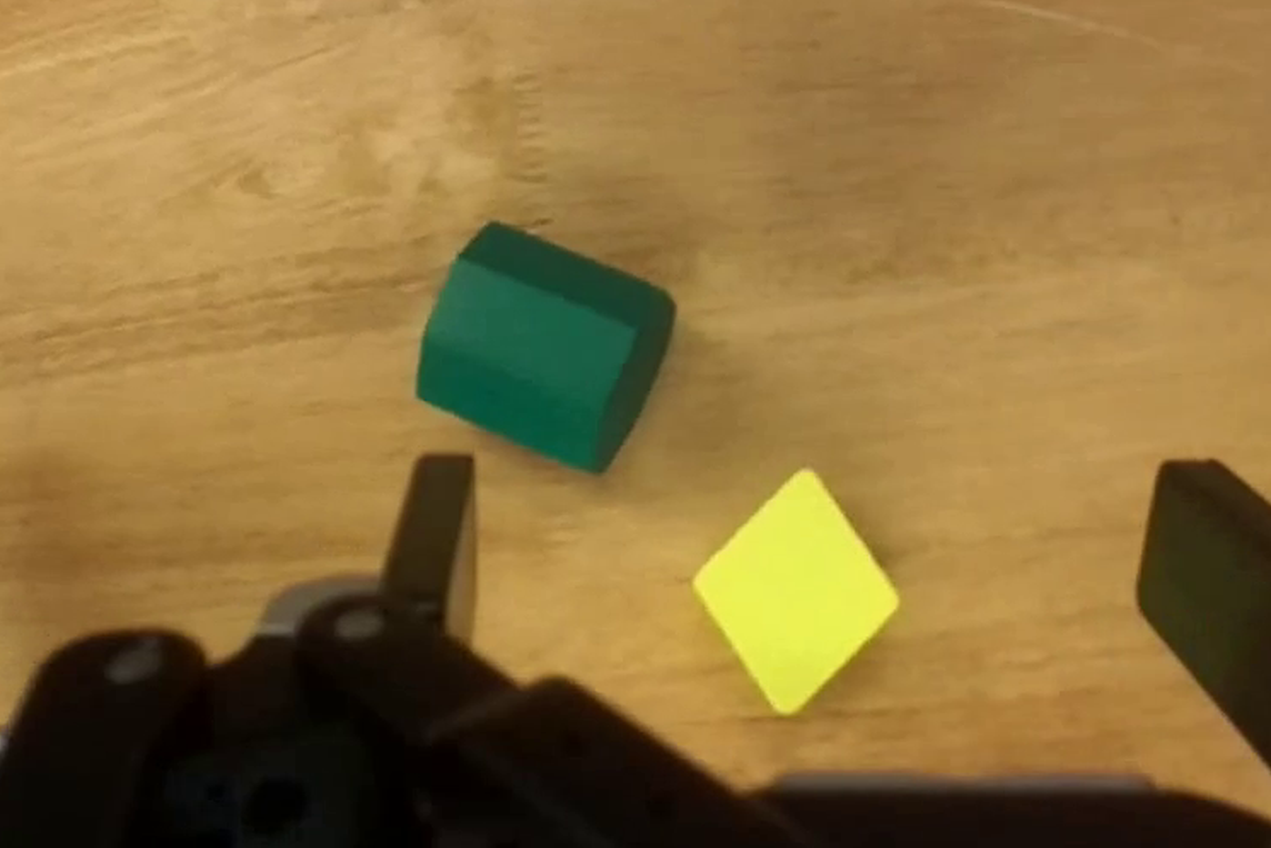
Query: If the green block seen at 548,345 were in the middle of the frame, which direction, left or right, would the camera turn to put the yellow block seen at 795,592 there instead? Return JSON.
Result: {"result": "right"}
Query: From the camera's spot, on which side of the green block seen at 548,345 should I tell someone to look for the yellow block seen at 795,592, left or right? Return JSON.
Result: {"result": "right"}
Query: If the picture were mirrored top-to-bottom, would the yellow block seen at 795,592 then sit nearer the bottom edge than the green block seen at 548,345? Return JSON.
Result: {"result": "no"}
